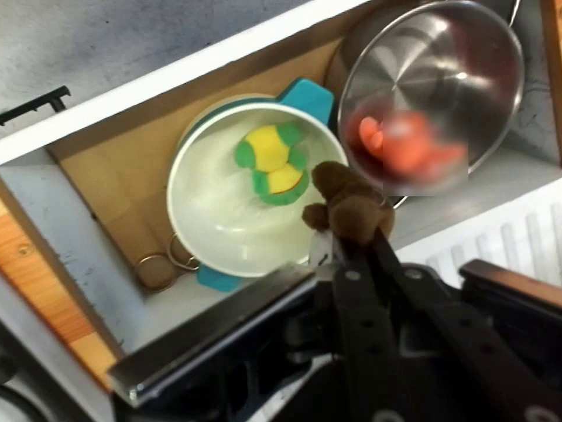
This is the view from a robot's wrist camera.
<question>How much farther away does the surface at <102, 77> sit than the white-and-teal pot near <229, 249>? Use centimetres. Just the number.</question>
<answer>43.5</answer>
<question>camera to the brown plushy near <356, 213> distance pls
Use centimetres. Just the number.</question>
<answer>15.4</answer>
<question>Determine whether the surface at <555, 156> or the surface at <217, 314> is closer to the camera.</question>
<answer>surface at <217, 314></answer>
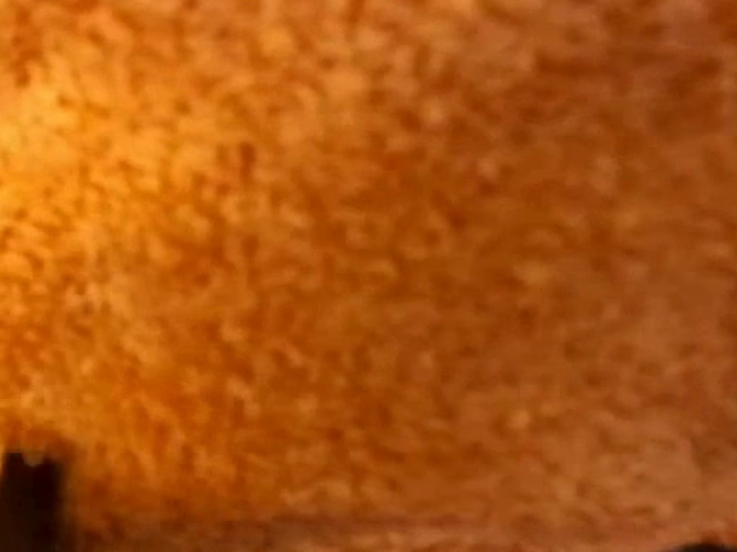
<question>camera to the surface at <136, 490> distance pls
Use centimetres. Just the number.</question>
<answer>13.5</answer>
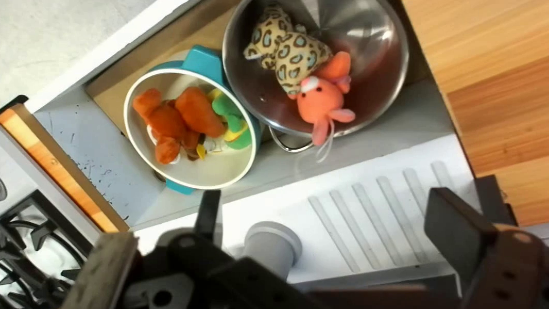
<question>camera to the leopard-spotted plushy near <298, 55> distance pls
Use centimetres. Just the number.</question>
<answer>28.5</answer>
